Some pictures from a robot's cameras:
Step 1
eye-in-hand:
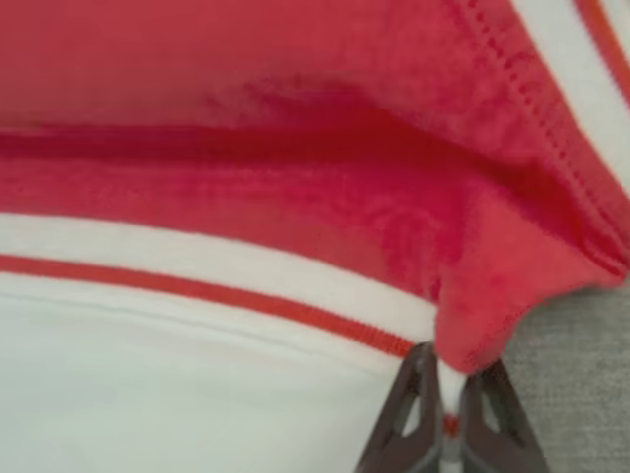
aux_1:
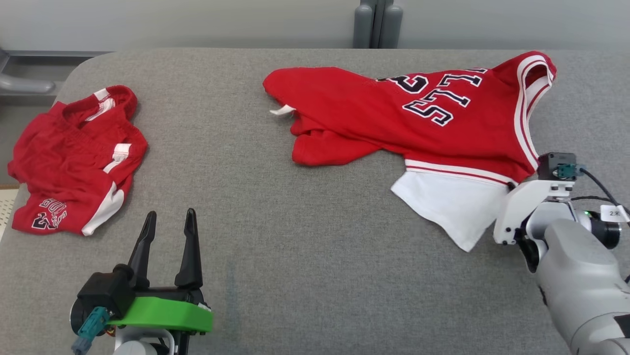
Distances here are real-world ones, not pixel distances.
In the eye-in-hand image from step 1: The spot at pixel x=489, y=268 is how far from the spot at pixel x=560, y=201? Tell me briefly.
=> About 1.7 cm, straight-line.
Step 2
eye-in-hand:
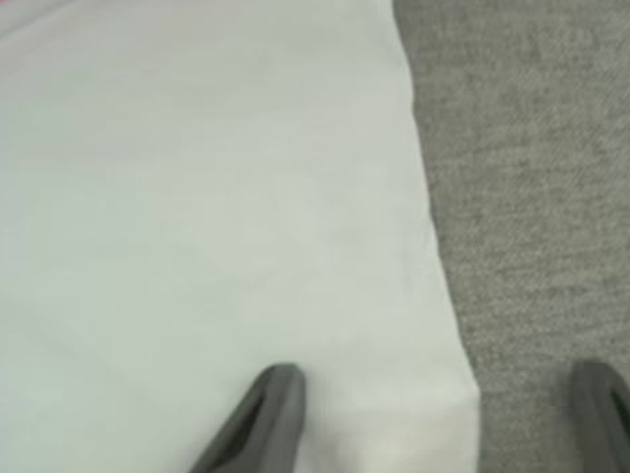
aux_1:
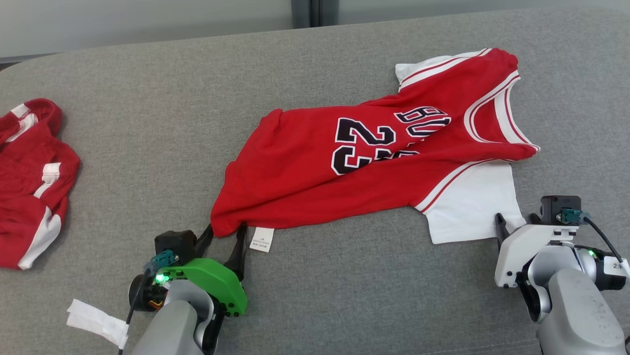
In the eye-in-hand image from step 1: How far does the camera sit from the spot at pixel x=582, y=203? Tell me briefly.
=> About 9.8 cm from the camera.
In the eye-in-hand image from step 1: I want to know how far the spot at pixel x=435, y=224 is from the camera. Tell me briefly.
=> Depth: 11.0 cm.
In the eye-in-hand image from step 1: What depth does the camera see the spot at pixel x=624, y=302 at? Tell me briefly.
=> 10.3 cm.
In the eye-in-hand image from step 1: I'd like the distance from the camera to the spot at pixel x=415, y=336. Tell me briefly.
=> Depth: 10.3 cm.
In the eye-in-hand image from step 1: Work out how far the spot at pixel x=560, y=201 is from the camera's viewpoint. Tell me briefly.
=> 10.0 cm, roughly.
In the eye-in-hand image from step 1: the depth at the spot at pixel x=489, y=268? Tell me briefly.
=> 9.9 cm or so.
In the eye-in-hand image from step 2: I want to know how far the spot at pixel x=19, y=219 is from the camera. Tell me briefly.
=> 10.6 cm or so.
